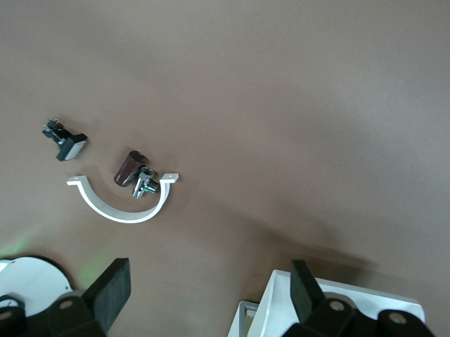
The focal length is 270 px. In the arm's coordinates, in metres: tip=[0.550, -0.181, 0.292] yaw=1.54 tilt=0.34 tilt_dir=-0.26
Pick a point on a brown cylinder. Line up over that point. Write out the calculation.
Brown cylinder: at (135, 161)
Where the gripper would land: (234, 134)
Error right in the image ≈ -0.162 m
Error up in the image ≈ -0.038 m
Image right, in the arm's axes = (cos(yaw), sin(yaw)) = (cos(1.54), sin(1.54)) = (0.031, 1.000)
Image up, in the arm's axes = (-sin(yaw), cos(yaw)) = (-1.000, 0.031)
Move = error right × image right + error up × image up = -0.162 × (0.031, 1.000) + (-0.038) × (-1.000, 0.031) = (0.033, -0.163) m
Target = tip + move = (0.550, -0.181) + (0.033, -0.163) = (0.583, -0.344) m
Distance to move = √(0.033² + (-0.163)²) = 0.166 m
Already lined up (within 0.02 m)? 0.166 ≥ 0.02, so no
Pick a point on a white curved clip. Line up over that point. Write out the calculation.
White curved clip: at (114, 214)
Where the gripper would land: (234, 134)
Error right in the image ≈ -0.227 m
Error up in the image ≈ -0.153 m
Image right, in the arm's axes = (cos(yaw), sin(yaw)) = (cos(1.54), sin(1.54)) = (0.031, 1.000)
Image up, in the arm's axes = (-sin(yaw), cos(yaw)) = (-1.000, 0.031)
Move = error right × image right + error up × image up = -0.227 × (0.031, 1.000) + (-0.153) × (-1.000, 0.031) = (0.146, -0.232) m
Target = tip + move = (0.550, -0.181) + (0.146, -0.232) = (0.696, -0.413) m
Distance to move = √(0.146² + (-0.232)²) = 0.274 m
Already lined up (within 0.02 m)? 0.274 ≥ 0.02, so no
